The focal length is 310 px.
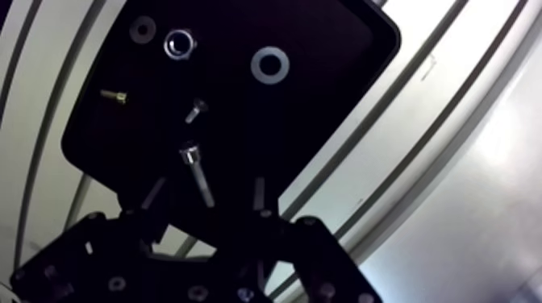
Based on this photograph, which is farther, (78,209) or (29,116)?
(78,209)

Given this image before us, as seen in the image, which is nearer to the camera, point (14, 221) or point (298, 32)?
point (298, 32)

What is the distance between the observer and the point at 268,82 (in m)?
0.187

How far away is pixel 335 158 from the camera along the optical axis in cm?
22.4

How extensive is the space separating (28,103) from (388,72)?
0.878ft

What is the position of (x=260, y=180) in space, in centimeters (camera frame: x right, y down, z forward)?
(-0.4, 1.1, 16.8)

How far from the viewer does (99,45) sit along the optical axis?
0.173 meters

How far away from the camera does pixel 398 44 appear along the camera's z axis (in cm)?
16.9

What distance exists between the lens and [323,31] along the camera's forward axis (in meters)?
0.179

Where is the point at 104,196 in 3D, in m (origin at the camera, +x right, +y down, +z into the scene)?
(-0.130, 0.029, 0.221)

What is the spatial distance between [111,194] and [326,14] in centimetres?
20.3

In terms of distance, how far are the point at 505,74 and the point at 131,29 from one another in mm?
287

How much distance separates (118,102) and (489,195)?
322 mm

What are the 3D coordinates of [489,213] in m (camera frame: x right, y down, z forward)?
(0.221, 0.053, 0.246)

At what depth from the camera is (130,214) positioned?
0.429 ft

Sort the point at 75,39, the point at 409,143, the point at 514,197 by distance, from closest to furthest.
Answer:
the point at 75,39, the point at 409,143, the point at 514,197

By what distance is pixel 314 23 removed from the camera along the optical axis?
0.176m

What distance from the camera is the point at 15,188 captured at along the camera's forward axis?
0.211m

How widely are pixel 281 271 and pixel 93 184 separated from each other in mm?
177

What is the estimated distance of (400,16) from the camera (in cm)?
17.9

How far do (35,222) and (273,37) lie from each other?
26.5 cm

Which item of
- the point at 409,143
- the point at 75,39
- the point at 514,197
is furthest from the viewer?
the point at 514,197

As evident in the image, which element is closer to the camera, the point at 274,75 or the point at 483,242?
the point at 274,75
